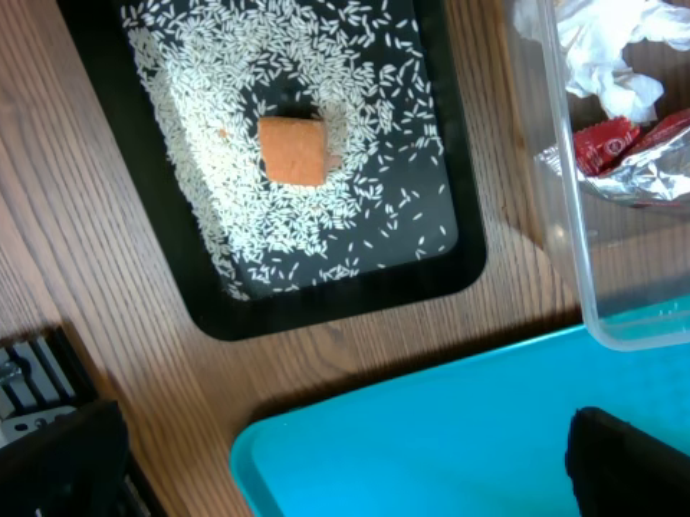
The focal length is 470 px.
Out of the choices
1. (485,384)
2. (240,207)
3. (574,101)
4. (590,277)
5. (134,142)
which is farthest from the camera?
(485,384)

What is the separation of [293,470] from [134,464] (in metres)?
0.137

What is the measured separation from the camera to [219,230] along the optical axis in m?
0.312

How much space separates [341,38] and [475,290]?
18.3 cm

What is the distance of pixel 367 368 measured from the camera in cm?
34.8

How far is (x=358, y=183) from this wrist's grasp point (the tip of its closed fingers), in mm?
217

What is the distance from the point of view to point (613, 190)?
0.257 m

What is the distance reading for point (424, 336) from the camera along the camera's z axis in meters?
0.336

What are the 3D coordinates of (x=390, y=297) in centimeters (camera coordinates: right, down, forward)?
(2.9, 2.5, 29.8)

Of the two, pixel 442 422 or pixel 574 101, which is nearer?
pixel 574 101

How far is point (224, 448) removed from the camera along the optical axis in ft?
1.257

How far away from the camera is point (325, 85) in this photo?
27.6 centimetres

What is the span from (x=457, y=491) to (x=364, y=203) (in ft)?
0.835

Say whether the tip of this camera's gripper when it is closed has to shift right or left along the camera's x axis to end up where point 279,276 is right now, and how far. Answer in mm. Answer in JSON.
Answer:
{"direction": "left", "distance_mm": 45}

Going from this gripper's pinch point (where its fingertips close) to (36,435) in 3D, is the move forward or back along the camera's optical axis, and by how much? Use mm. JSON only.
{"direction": "back", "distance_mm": 21}

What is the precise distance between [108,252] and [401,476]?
28.4 centimetres

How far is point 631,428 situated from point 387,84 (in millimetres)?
237

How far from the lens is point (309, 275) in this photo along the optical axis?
321 millimetres

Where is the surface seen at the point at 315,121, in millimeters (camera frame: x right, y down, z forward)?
(-16, -77, 264)

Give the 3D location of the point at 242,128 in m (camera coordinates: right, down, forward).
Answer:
(-0.063, -0.080, 0.287)

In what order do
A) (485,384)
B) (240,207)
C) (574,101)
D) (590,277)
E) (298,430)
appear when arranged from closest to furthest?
1. (590,277)
2. (574,101)
3. (240,207)
4. (485,384)
5. (298,430)

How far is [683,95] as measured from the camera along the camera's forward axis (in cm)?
27.0

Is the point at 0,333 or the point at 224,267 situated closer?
the point at 224,267

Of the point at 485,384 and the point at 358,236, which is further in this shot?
the point at 485,384

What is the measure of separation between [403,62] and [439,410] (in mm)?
247

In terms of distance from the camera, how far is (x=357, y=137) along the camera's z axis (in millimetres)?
286

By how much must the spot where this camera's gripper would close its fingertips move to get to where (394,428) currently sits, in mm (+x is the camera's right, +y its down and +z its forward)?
(39, 99, 267)
